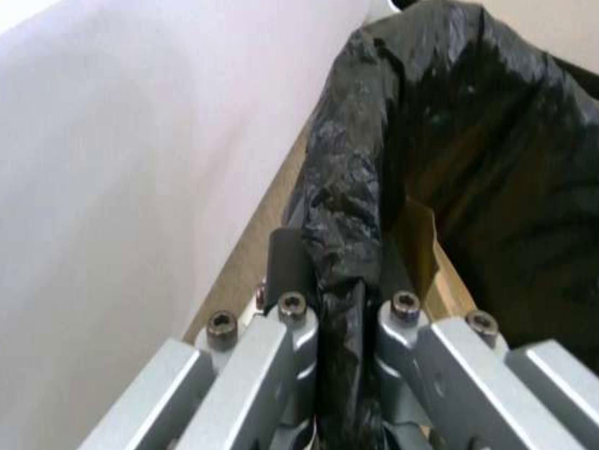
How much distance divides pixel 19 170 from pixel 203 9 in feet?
0.603

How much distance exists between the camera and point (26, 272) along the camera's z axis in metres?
0.228

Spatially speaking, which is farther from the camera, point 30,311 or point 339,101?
point 30,311

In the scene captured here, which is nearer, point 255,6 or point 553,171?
point 553,171

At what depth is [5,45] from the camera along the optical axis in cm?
16.9

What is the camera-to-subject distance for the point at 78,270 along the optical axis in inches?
10.90

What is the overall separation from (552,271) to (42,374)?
0.374 metres

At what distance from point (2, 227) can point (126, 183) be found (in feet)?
0.332

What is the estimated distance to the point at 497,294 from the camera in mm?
212

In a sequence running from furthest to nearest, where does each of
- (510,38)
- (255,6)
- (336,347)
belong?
(255,6), (510,38), (336,347)

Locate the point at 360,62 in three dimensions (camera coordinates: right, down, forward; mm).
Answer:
(24, -48, 136)

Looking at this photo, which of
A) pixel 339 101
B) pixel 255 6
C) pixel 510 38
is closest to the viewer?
pixel 339 101

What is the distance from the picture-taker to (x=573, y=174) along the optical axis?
0.175m

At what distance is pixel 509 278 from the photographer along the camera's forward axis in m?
0.206

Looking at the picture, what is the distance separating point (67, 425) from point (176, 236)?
0.181 m

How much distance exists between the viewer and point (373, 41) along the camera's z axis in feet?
0.461

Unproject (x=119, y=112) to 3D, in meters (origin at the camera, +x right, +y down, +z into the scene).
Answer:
(-0.135, -0.063, 0.258)

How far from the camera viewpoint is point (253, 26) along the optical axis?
41.4cm

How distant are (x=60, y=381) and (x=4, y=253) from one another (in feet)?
0.474

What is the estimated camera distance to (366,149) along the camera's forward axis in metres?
0.117

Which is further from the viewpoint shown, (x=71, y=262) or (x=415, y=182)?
(x=71, y=262)

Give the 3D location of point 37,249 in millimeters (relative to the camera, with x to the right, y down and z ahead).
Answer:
(-176, 12, 230)

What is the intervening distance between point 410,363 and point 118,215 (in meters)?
0.282
